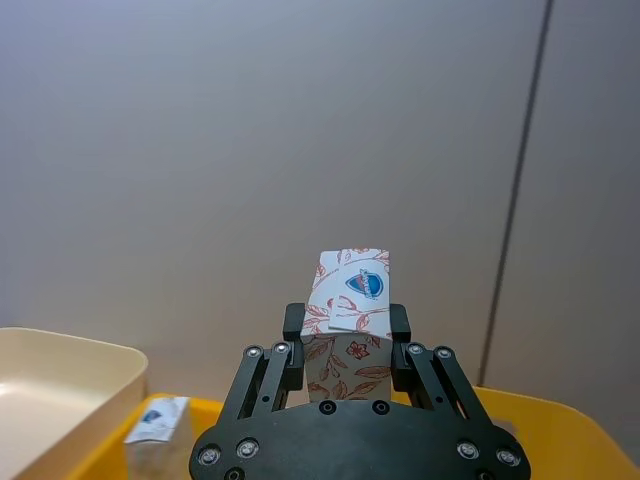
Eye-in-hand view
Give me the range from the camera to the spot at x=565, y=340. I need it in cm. 40.9 cm from the camera.
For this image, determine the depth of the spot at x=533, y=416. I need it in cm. Close to 40.4 cm.
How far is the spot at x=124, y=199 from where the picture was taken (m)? I'd say 0.469 m.
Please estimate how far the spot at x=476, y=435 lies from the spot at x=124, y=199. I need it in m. Estimated: 0.467 m.
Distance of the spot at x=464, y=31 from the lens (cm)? Around 37.8 cm.
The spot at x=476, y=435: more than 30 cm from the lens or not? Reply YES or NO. NO
